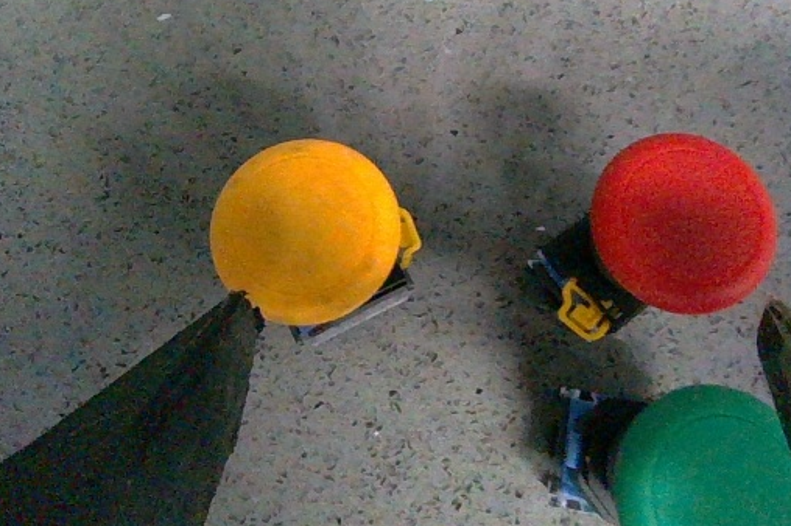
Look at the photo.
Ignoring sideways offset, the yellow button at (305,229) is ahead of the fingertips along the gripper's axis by 2 cm.
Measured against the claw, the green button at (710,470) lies right.
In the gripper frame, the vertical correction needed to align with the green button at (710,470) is 2 cm down.
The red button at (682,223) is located 5 cm from the end effector's fingertips.
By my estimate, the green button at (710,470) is 10 cm from the camera.
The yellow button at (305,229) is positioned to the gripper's left.
